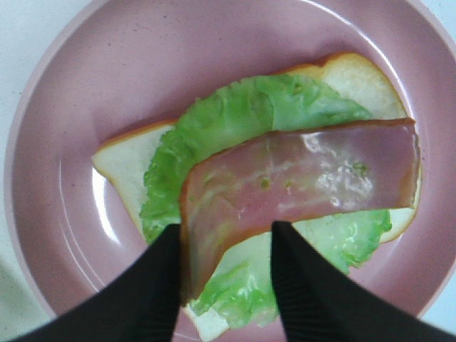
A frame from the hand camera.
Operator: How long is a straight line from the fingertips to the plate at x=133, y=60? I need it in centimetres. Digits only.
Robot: 9.1
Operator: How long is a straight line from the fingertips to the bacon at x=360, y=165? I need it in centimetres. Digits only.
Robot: 7.0
